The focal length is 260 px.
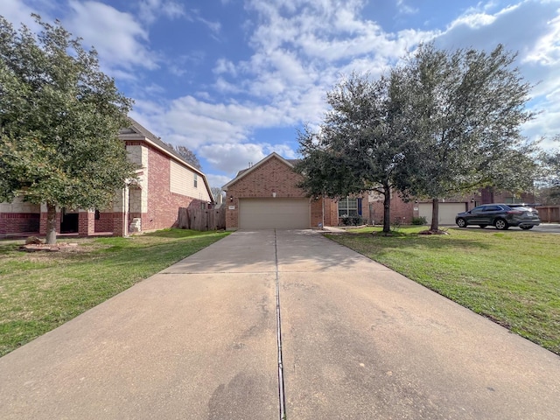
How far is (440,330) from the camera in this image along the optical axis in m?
2.96

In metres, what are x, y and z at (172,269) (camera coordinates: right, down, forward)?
(-2.41, 1.35, 5.82)

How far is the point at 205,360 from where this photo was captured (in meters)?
2.41

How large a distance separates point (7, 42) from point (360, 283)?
39.4 feet

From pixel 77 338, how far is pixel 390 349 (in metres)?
3.34

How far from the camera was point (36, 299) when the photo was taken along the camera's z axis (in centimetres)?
400

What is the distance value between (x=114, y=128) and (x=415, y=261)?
397 inches

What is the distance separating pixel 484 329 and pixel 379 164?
7922 mm

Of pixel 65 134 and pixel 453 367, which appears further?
pixel 65 134

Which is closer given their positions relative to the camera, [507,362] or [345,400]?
[345,400]

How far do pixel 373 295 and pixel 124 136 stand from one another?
14.5 m

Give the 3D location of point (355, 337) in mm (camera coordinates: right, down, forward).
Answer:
(819, 1377, 2805)

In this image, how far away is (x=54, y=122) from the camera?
25.1 feet

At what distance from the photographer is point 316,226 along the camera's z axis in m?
17.8

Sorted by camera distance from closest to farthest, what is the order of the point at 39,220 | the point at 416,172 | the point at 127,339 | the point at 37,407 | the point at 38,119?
the point at 37,407 → the point at 127,339 → the point at 38,119 → the point at 416,172 → the point at 39,220

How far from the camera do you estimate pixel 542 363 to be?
234 cm

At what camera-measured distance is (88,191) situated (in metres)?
7.78

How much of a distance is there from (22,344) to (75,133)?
7168 mm

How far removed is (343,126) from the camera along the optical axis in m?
11.3

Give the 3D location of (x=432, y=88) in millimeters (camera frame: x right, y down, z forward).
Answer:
(6688, -5308, 11359)

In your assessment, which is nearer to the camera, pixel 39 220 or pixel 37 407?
pixel 37 407

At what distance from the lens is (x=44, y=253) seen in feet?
26.9

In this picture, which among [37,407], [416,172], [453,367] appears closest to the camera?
[37,407]
